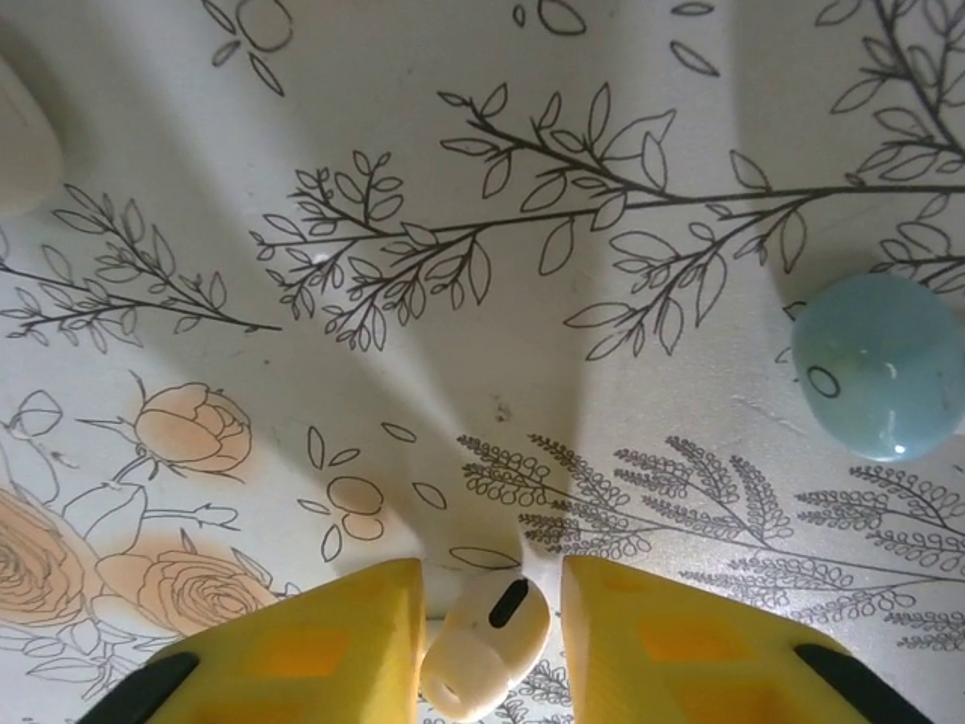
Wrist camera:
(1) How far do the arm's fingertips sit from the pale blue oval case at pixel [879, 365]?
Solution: 62 millimeters
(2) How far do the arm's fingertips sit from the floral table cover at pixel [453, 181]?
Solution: 62 millimeters
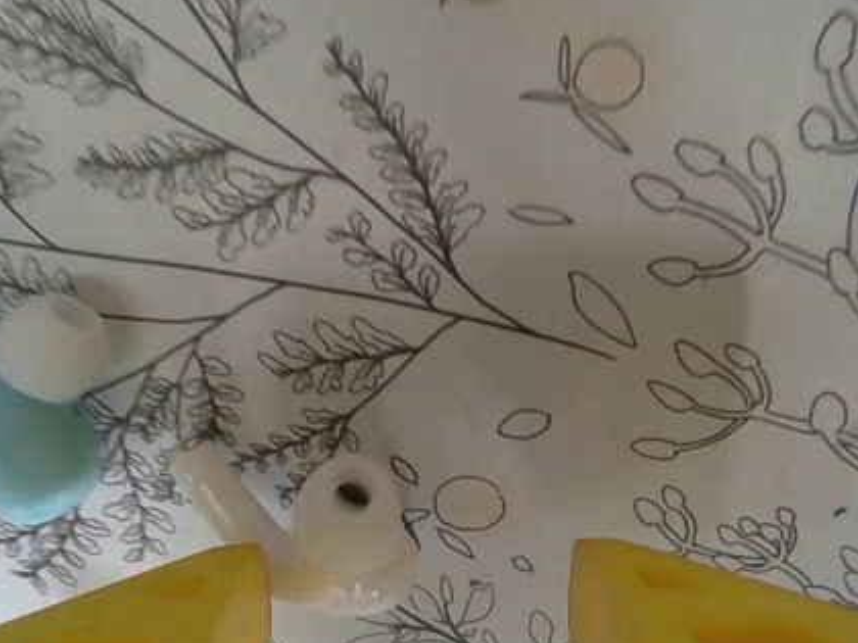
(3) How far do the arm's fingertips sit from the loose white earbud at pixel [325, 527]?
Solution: 13 millimeters
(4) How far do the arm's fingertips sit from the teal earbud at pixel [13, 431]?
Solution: 49 millimeters
